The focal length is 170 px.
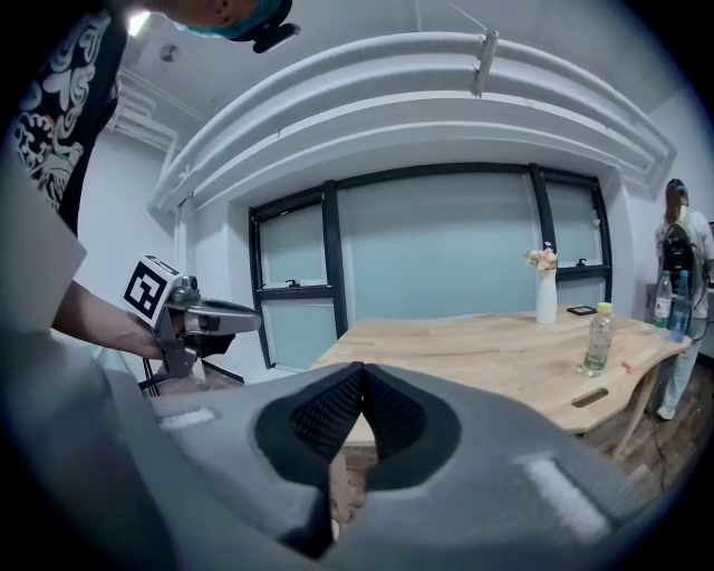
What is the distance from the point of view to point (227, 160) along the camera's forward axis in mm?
935

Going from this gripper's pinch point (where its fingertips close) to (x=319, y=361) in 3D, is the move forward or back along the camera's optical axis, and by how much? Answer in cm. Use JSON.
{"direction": "forward", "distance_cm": 42.4}

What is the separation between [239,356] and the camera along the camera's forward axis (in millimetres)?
1402

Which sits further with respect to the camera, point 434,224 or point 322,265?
point 322,265

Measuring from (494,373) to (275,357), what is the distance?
1.981 meters

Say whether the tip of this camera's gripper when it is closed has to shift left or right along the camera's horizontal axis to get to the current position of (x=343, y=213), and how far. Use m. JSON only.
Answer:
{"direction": "left", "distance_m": 0.130}

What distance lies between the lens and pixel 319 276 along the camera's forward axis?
4.761 ft

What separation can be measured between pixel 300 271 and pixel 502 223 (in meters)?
1.745

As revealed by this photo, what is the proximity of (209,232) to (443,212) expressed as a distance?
2.223m

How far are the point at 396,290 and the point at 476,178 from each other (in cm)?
111.1

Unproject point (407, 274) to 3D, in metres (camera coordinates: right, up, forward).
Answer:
(0.371, 0.054, 1.263)

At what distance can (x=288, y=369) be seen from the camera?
1640 millimetres

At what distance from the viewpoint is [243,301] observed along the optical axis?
146.7cm

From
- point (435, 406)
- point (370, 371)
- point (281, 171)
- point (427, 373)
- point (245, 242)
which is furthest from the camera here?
point (245, 242)

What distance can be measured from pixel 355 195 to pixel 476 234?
1.011 m

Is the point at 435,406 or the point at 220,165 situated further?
the point at 220,165

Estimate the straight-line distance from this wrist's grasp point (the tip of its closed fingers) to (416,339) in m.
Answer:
0.606

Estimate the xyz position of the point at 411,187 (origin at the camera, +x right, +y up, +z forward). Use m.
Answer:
(0.405, 0.737, 1.193)

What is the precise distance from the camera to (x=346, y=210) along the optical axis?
1344 mm

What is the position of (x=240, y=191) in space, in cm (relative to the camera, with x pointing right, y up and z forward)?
(-106.9, 81.6, 122.5)

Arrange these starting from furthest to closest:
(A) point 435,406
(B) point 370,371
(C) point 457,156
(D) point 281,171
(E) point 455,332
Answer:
(D) point 281,171
(C) point 457,156
(E) point 455,332
(B) point 370,371
(A) point 435,406

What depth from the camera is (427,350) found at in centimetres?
53.2

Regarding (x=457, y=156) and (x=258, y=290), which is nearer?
(x=457, y=156)

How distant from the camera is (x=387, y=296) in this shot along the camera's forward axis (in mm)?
1318

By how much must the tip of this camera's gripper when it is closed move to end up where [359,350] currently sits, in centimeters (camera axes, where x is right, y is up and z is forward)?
(0.9, -20.0, 48.7)

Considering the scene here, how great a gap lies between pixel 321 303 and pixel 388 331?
0.831m

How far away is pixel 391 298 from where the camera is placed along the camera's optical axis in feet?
4.306
